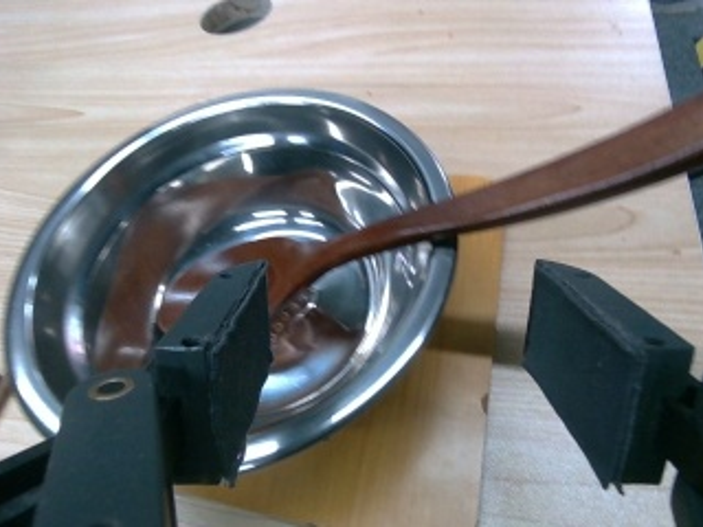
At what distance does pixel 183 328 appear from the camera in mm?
75

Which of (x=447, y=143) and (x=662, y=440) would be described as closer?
(x=662, y=440)

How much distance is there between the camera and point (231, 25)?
0.318 metres

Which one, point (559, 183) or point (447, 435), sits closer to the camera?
point (559, 183)

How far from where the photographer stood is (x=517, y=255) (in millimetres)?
180

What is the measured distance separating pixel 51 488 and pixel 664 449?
0.080m

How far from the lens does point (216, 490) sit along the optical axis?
0.149m

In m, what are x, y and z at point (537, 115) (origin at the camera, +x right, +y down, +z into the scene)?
(0.086, -0.069, 0.220)

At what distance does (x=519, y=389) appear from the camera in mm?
153

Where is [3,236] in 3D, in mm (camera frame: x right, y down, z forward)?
(-171, -14, 236)

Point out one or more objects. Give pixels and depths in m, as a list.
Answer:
- reddish-brown wooden spoon (554, 183): 0.104 m
- wooden coaster (411, 438): 0.146 m
- steel bowl (185, 218): 0.187 m

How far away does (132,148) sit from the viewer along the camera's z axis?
17.5 cm

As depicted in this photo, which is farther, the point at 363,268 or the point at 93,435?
the point at 363,268

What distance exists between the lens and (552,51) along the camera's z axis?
0.243 meters

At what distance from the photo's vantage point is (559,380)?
0.291 feet

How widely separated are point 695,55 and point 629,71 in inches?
45.62

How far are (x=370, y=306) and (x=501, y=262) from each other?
54mm

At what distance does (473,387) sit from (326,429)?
0.208 feet
